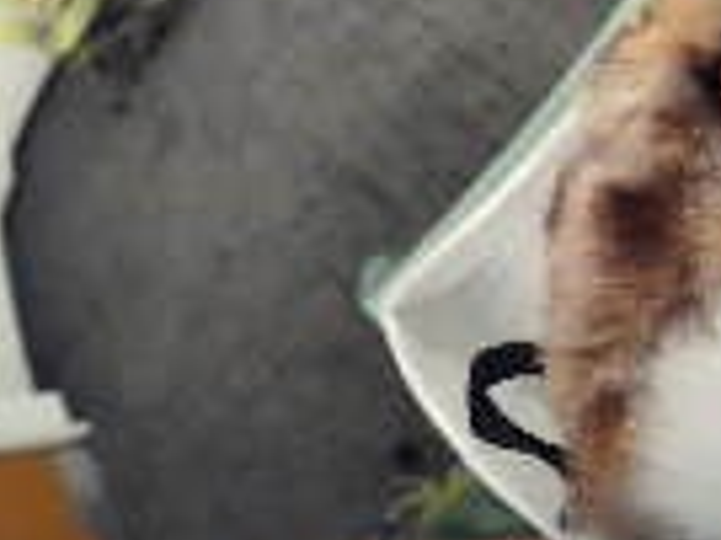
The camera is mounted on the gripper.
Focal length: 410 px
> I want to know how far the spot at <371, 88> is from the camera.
Depth: 124.8 centimeters.
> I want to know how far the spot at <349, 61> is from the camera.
Depth: 127.0 centimeters.
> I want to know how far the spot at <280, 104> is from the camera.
Depth: 137.0 centimeters.
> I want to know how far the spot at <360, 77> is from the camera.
Depth: 126.1 centimeters.
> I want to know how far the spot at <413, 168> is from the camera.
Depth: 121.6 centimeters.
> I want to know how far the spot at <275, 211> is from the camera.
Depth: 139.3 centimeters.
